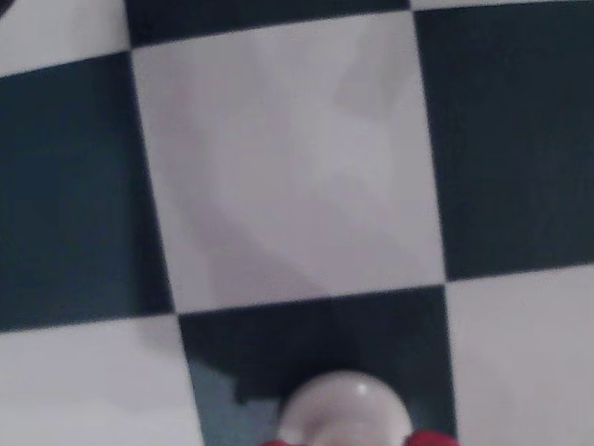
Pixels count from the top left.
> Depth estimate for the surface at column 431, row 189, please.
about 114 mm
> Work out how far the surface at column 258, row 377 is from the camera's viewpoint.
about 121 mm
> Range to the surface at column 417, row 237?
about 116 mm
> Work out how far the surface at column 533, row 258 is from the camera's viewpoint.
about 116 mm
